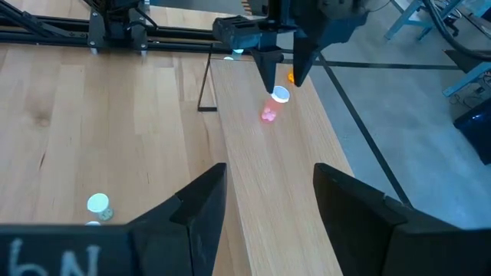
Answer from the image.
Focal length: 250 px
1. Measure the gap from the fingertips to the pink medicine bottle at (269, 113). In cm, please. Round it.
Something like 29cm.
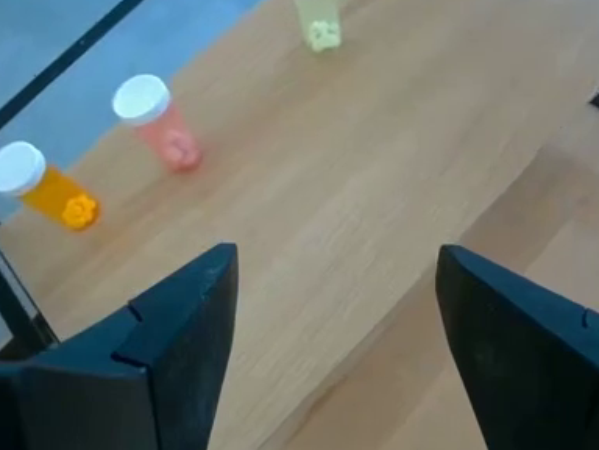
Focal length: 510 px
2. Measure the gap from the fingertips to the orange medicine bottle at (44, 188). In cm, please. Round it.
Something like 20cm.
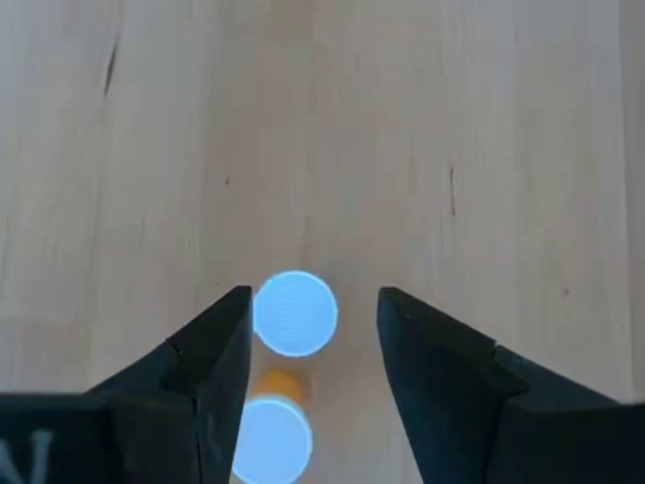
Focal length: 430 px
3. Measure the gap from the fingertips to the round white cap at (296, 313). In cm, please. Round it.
Something like 2cm.
